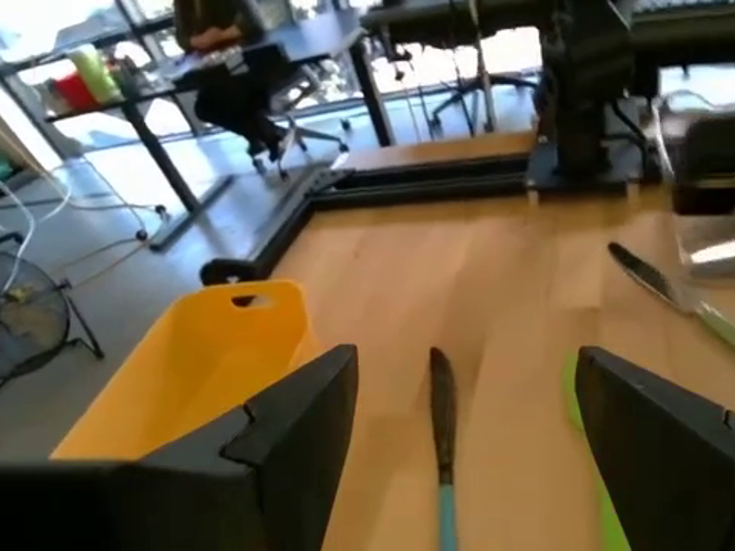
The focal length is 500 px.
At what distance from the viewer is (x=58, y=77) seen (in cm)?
228.2

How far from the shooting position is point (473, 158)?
0.67m

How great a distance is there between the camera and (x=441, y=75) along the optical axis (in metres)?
2.97

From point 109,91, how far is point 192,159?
1516 millimetres

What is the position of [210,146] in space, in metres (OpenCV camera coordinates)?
(-1.155, -0.964, 3.831)

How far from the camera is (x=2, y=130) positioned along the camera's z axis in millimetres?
4118

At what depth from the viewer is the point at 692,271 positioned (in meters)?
0.40

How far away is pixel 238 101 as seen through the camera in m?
2.53

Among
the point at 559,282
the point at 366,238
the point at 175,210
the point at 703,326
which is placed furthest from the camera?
the point at 175,210

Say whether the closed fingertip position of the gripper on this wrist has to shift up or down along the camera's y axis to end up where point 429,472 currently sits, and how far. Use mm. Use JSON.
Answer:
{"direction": "down", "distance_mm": 120}

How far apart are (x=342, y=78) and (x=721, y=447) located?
11.586 feet

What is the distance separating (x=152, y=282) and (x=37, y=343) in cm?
53.5

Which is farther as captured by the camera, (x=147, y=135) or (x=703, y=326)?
(x=147, y=135)

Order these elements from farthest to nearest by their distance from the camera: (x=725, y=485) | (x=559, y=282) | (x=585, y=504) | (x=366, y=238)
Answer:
1. (x=366, y=238)
2. (x=559, y=282)
3. (x=585, y=504)
4. (x=725, y=485)

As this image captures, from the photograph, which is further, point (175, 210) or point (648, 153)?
point (175, 210)

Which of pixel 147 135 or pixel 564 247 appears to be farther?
pixel 147 135

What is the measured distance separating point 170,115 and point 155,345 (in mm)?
3835

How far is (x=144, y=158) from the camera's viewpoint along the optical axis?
13.026ft

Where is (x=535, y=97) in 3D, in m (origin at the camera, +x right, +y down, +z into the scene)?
(0.185, -0.197, 0.530)

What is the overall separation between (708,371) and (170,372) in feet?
1.47

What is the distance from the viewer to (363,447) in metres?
0.38

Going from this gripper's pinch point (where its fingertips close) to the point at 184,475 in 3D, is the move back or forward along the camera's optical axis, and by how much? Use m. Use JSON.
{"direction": "back", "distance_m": 0.062}

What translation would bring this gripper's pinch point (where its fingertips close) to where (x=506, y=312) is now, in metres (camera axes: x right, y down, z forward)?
(0.105, 0.014, 0.335)

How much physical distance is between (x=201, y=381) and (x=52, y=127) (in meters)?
4.60

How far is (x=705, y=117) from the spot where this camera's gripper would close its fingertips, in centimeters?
18.3

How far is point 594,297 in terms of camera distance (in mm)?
421

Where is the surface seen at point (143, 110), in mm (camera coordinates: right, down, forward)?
(-1183, -876, 2768)
